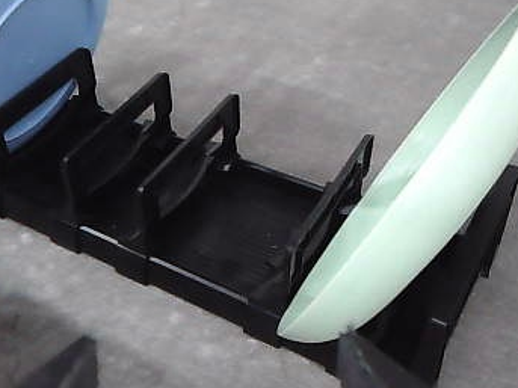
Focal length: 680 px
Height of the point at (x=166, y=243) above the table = 15 mm
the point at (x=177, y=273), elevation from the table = 20 mm
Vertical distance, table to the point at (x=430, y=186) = 162 mm
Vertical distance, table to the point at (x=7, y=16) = 143 mm
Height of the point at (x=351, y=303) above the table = 109 mm
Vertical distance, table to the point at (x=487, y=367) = 0 mm
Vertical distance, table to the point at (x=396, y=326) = 49 mm
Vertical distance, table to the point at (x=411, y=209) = 155 mm
